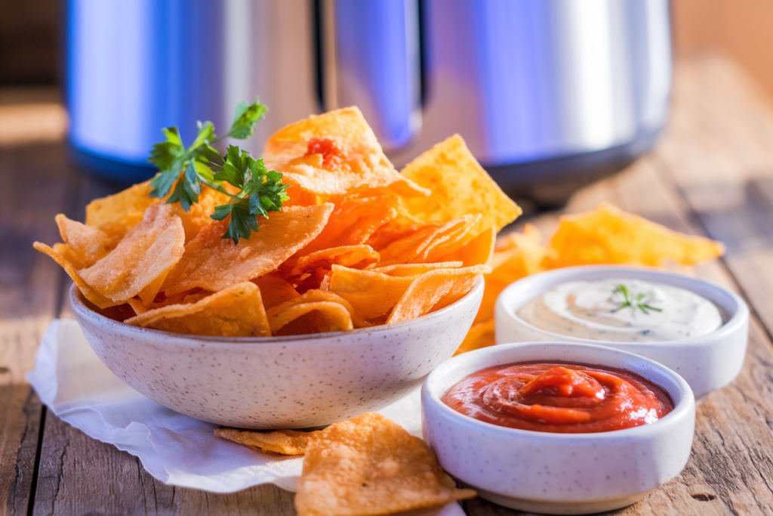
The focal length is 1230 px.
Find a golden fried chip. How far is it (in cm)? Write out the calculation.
Pixel: (624, 241)
Edge pixels: (553, 236), (723, 249)
Size in the image = √((723 − 553)² + (249 − 236)²) = 170 px
Actual size ≈ 7.6 cm
Distance from the camera = focal length × actual size / size in the image = 1230 × 7.6 / 170 = 55.0 cm
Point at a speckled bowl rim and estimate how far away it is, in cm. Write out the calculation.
Pixel: (255, 340)
Edge pixels: (75, 315), (481, 287)
Size in the image = √((481 − 75)² + (315 − 287)²) = 407 px
Actual size ≈ 13.1 cm
Distance from the camera = focal length × actual size / size in the image = 1230 × 13.1 / 407 = 39.6 cm
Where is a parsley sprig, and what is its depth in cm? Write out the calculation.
Pixel: (219, 172)
Edge pixels: (155, 144), (285, 200)
Size in the image = √((285 − 155)² + (200 − 144)²) = 142 px
Actual size ≈ 4.8 cm
Distance from the camera = focal length × actual size / size in the image = 1230 × 4.8 / 142 = 41.6 cm
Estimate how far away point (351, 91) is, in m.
0.575
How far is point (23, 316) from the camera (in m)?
0.555
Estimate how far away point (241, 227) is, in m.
0.401
